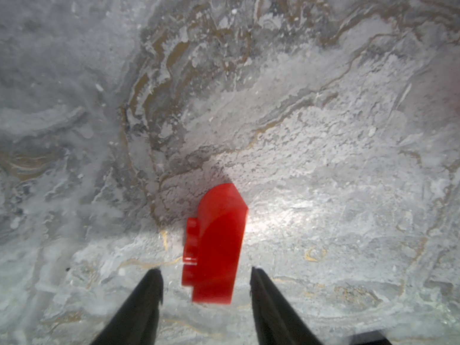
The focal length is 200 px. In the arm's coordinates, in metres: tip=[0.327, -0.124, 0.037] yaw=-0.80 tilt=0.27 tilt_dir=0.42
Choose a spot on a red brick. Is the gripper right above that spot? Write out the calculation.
Red brick: pixel (216, 240)
Going straight down, the gripper lands at: (207, 281)
Offset right in the image ≈ 0.002 m
Offset up in the image ≈ 0.024 m
Image right, in the arm's axes = (cos(yaw), sin(yaw)) = (cos(-0.80), sin(-0.80)) = (0.697, -0.717)
Image up, in the arm's axes = (-sin(yaw), cos(yaw)) = (0.717, 0.697)
Move = offset right × image right + offset up × image up = 0.002 × (0.697, -0.717) + 0.024 × (0.717, 0.697) = (0.019, 0.015) m
Goal = tip + move = (0.327, -0.124) + (0.019, 0.015) = (0.346, -0.109) m
Length of the move = √(0.019² + 0.015²) = 0.024 m
Lined up (within 0.02 m)? 0.024 ≥ 0.02, so no
